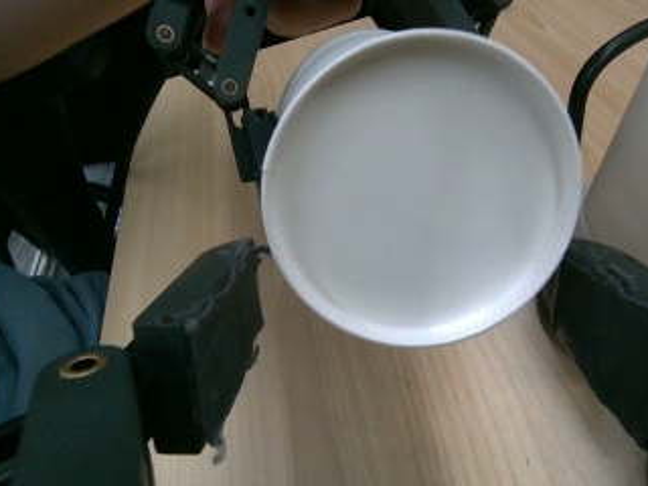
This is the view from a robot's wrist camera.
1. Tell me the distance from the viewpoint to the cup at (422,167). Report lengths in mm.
~83 millimeters
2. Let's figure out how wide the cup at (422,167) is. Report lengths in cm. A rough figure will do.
~6 centimeters
